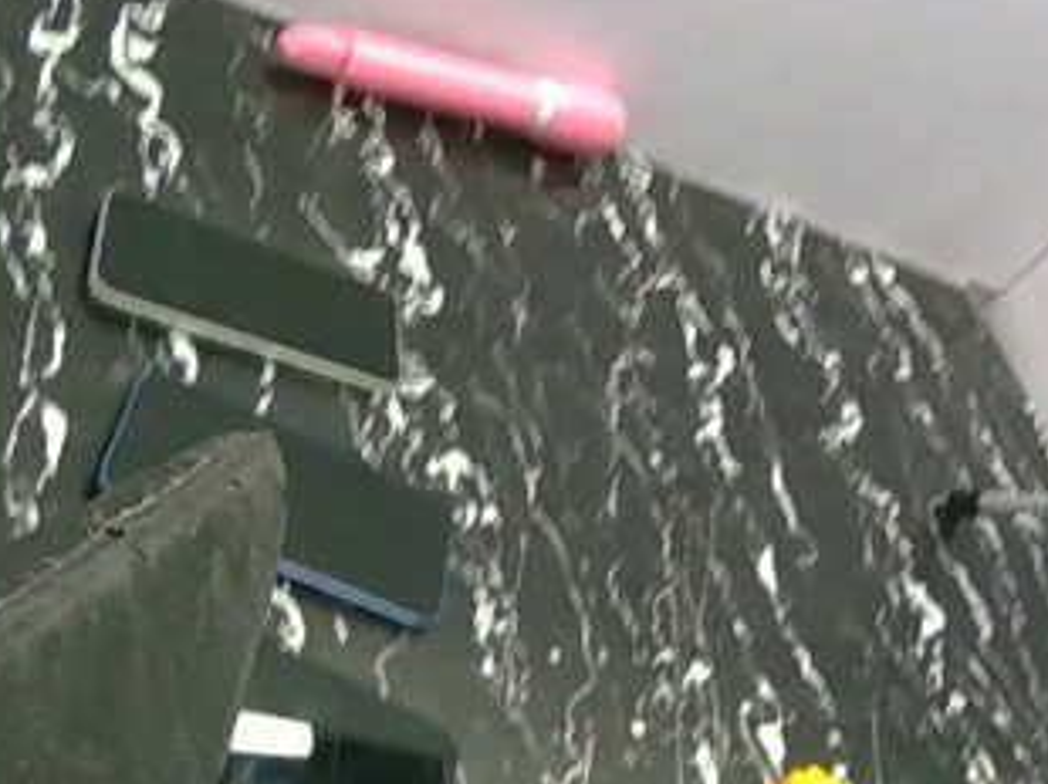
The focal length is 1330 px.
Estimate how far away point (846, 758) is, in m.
0.657
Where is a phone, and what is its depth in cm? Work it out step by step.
Location: (174, 268)
Opposite edges: (91, 240), (398, 355)
Span in pixels = sqrt((398 - 91)^2 + (355 - 240)^2) = 328 px
Physical span: about 14.7 cm
Depth = focal length * physical span / span in pixels = 1330 * 14.7 / 328 = 59.6 cm
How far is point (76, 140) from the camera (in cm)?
61.3
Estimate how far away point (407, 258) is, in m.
0.707
